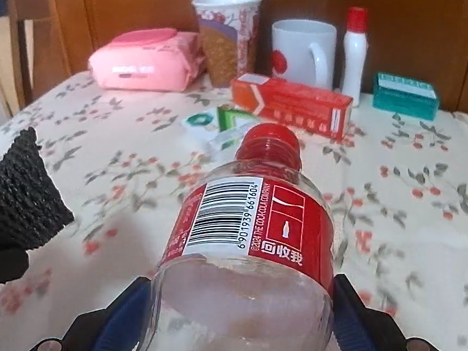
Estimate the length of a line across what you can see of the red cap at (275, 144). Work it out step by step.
True span ~ 2.6 cm
Endpoints: (243, 139), (300, 149)
Span in pixels = sqrt((300 - 243)**2 + (149 - 139)**2) = 58 px
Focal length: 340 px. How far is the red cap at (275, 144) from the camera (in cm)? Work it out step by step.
Distance from the camera = focal length * true span / span in pixels = 340 * 2.6 / 58 = 15.2 cm
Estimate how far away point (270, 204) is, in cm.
10.0
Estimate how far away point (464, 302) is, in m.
0.192
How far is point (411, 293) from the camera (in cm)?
20.5
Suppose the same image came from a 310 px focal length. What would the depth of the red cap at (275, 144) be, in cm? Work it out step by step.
Distance from the camera = focal length * true span / span in pixels = 310 * 2.6 / 58 = 13.9 cm
